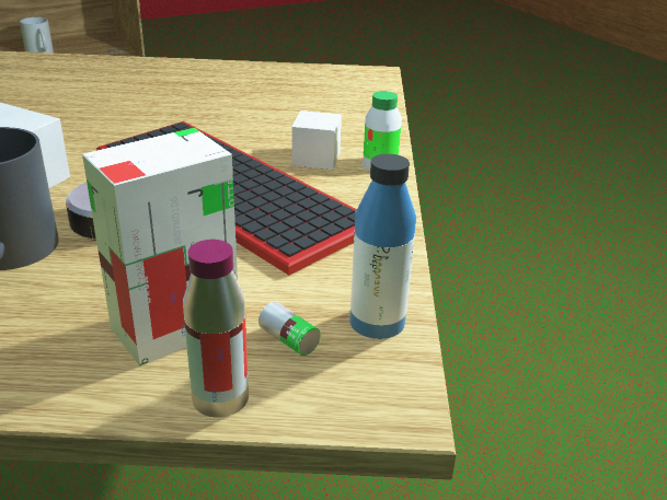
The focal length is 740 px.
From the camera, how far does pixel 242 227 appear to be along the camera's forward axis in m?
0.755

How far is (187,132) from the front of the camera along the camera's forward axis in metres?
0.584

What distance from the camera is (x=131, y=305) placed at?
0.562 meters

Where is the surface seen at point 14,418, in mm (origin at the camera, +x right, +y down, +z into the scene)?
(-235, 124, 542)

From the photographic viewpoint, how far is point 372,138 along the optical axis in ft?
2.910

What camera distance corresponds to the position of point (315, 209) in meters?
0.789

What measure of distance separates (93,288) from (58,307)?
1.52 inches

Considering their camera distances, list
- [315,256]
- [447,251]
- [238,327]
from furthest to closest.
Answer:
[447,251]
[315,256]
[238,327]

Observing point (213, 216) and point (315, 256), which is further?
point (315, 256)

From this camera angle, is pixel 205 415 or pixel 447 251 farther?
pixel 447 251

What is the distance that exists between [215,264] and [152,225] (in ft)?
0.270

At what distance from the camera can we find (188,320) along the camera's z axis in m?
0.509

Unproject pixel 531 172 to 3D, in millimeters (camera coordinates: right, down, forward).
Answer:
(618, -242, 2299)

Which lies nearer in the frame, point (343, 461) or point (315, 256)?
point (343, 461)

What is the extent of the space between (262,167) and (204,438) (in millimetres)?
411

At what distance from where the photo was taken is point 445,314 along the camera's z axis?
1662 mm

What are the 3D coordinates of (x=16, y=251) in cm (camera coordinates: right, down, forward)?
(-30.0, 0.1, 69.8)

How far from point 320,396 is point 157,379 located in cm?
13.0

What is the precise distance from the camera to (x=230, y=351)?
52.1cm

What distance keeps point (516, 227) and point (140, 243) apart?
1600mm

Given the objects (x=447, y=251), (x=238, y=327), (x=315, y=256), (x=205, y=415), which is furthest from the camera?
(x=447, y=251)

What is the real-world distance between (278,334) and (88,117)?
0.568m

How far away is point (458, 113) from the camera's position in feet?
8.852
